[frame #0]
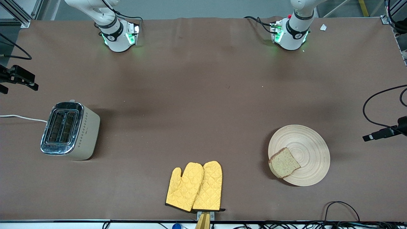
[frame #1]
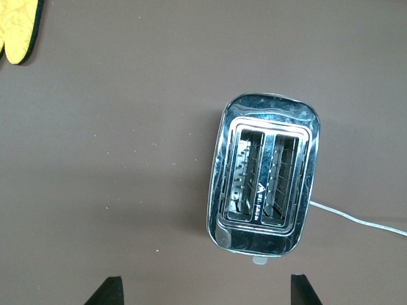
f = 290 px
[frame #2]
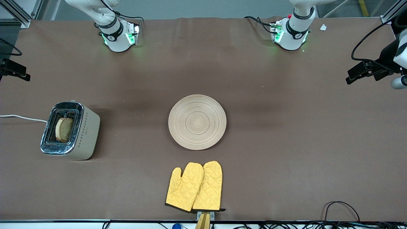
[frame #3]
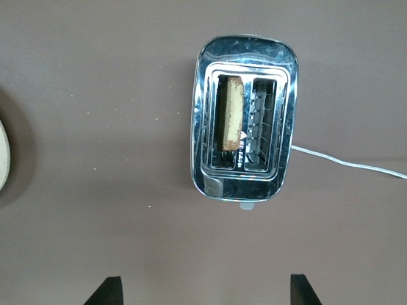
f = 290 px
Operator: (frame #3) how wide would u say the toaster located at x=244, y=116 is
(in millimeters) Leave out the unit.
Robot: 154
